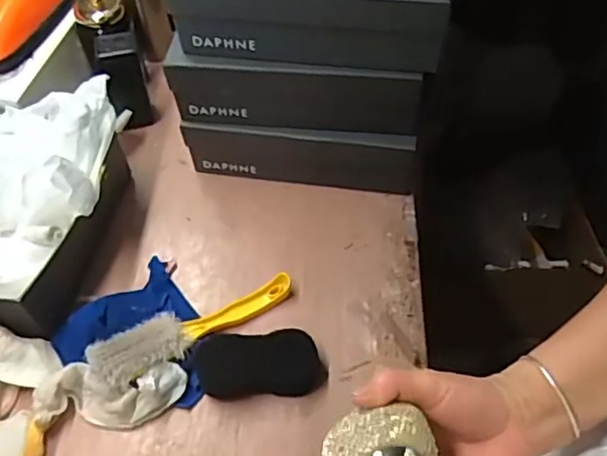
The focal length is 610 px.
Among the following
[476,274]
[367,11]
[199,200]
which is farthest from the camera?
[476,274]

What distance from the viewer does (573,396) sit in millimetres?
384

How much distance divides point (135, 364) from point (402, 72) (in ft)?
1.373

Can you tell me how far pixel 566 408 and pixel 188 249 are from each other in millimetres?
498

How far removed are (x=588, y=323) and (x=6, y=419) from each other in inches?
21.66

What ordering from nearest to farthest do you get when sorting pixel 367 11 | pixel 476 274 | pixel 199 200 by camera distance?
pixel 367 11
pixel 199 200
pixel 476 274

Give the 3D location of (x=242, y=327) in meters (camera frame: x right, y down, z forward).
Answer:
(-0.068, 0.113, 0.704)

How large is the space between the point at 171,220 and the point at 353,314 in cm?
26.8

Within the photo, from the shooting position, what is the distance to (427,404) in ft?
1.238

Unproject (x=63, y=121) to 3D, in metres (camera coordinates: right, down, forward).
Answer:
(-0.284, -0.129, 0.736)

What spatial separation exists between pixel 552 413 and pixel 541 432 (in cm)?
1.4

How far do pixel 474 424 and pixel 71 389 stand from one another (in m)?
0.444

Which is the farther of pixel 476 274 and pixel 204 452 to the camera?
pixel 476 274

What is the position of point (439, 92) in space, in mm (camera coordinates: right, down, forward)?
(242, -241, 1057)

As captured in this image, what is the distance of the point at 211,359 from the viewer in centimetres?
65.0

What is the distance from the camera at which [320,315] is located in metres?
0.697

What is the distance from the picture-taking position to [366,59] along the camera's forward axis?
65.0 cm

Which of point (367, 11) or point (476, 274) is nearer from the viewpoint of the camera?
point (367, 11)

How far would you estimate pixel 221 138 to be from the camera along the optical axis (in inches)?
30.63

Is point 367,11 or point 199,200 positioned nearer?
point 367,11

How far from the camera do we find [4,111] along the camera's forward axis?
0.764 metres

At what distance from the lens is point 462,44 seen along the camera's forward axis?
100.5cm

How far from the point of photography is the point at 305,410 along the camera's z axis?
2.149ft
